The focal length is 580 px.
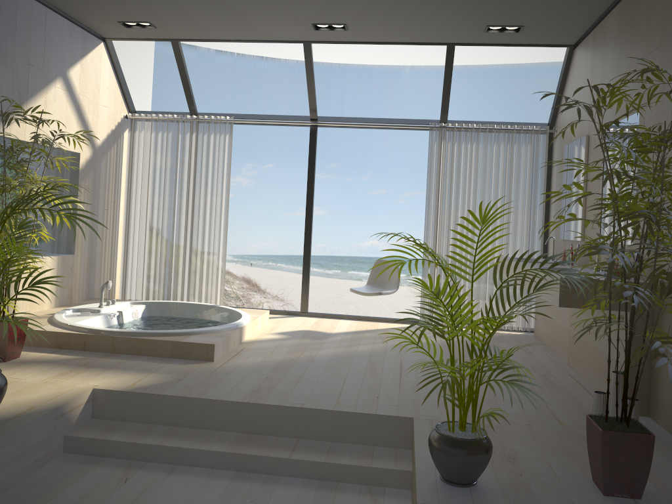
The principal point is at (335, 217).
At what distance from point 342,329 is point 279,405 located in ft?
7.95

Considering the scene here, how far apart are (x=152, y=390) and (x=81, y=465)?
55cm

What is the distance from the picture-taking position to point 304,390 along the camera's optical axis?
11.6ft

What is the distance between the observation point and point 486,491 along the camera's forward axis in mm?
2297

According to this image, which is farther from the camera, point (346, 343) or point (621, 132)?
point (346, 343)

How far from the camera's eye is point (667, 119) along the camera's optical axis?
3310 mm

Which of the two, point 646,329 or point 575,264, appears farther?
point 575,264

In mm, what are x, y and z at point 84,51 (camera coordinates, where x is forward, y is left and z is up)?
(5517, 2390, 1573)

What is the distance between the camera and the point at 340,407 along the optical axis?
323 centimetres

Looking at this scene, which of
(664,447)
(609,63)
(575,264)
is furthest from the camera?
(575,264)

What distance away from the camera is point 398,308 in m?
16.3

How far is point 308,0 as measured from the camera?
4.55m

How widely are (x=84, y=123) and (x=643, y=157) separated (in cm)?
494

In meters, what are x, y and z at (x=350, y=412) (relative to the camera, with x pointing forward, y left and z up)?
(3.16, -0.08, -1.06)

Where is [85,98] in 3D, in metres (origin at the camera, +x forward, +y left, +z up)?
(5.58, 2.40, 1.14)

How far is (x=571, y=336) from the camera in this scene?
4.48 m

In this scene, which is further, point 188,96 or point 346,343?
point 188,96

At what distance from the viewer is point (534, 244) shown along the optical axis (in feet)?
19.1

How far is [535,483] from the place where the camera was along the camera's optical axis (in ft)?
7.85

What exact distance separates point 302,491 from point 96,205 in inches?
161

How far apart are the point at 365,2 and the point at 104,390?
10.9 ft

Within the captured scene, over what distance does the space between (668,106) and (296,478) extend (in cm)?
288

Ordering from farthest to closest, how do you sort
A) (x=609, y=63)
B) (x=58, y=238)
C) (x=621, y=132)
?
(x=58, y=238), (x=609, y=63), (x=621, y=132)
